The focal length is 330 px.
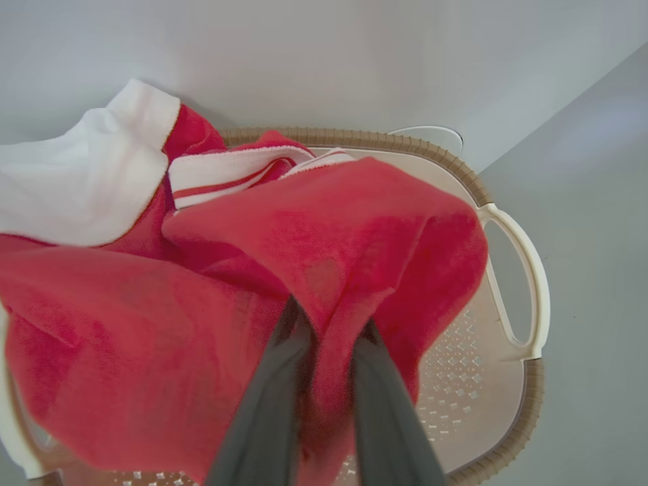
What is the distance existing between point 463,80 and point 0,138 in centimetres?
28.9

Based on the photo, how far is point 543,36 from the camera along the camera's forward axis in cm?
17.7

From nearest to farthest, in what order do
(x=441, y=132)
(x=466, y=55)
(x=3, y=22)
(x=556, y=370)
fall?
(x=3, y=22) < (x=466, y=55) < (x=441, y=132) < (x=556, y=370)

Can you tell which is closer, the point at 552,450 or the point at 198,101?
the point at 198,101

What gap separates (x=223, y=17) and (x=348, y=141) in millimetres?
112

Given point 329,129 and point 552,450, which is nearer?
point 329,129

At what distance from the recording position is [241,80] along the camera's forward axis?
0.180m

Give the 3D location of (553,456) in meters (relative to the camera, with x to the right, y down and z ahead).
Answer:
(0.243, 0.226, 0.333)

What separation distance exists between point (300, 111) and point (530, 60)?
149mm

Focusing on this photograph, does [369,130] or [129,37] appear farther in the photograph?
[369,130]

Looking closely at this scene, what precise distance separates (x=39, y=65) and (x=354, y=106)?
168 mm

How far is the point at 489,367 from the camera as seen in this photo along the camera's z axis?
225 millimetres

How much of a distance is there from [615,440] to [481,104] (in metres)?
0.409

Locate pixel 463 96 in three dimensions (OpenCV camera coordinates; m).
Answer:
(0.097, -0.102, 0.222)

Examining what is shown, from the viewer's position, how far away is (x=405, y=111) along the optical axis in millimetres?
228

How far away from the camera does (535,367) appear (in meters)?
0.199

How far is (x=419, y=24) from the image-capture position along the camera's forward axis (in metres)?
0.160

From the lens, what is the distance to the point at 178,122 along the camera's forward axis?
7.35 inches

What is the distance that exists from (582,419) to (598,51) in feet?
1.231

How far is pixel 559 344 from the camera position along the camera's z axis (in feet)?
1.237

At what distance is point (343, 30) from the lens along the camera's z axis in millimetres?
158

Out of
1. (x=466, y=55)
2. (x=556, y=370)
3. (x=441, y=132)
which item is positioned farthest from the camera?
(x=556, y=370)

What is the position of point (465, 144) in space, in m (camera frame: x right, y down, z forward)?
(0.127, -0.088, 0.287)
